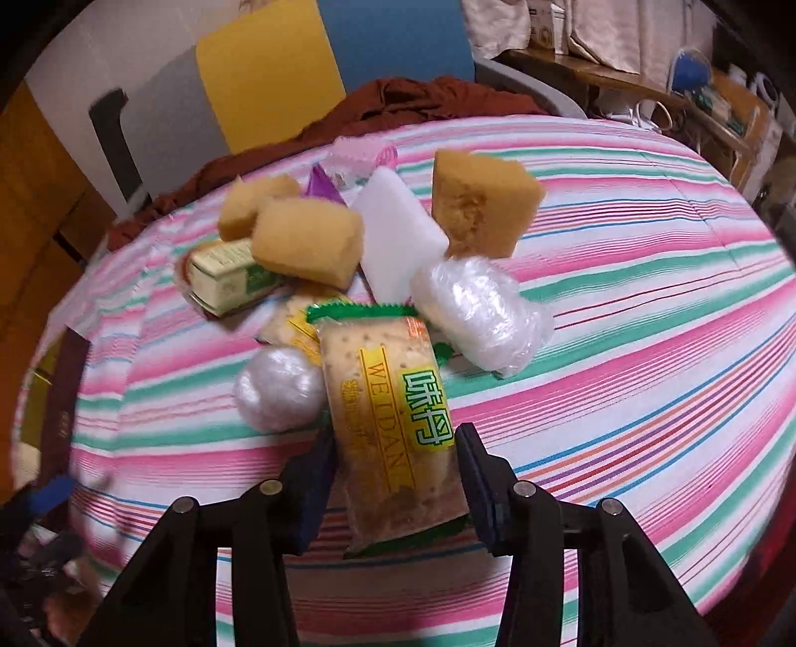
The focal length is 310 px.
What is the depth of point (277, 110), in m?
0.592
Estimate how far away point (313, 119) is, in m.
0.636
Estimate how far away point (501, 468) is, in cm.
8.5
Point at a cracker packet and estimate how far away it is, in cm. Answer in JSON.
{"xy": [393, 423], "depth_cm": 10.6}
